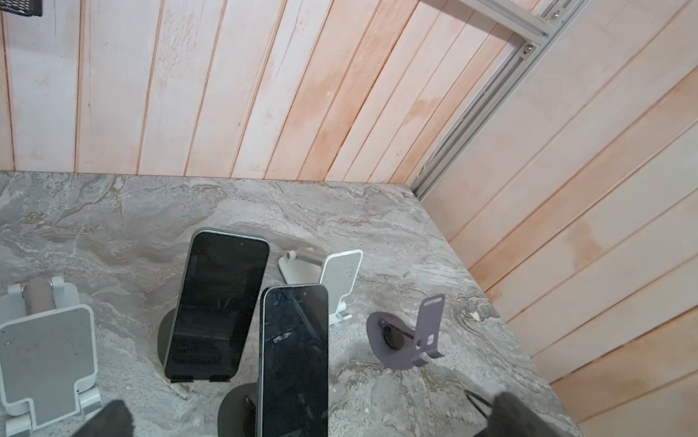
Is point column 453, row 4 further away from the camera than point column 439, row 153? Yes or no?
Answer:
No.
I'm trying to figure out if point column 117, row 75 or point column 367, row 151 is closer to the camera. Which? Answer in a sentence.
Answer:
In this photo, of point column 117, row 75 and point column 367, row 151, the one closer to the camera is point column 117, row 75.
Please compute the straight-line distance between point column 188, row 322 and point column 171, row 19. A rough figure will do. Answer in a sentence.
Answer:
The Euclidean distance from point column 188, row 322 to point column 171, row 19 measures 32 centimetres.
Tell me if point column 216, row 84 is farther away than point column 188, row 322. Yes or no?
Answer:
Yes.
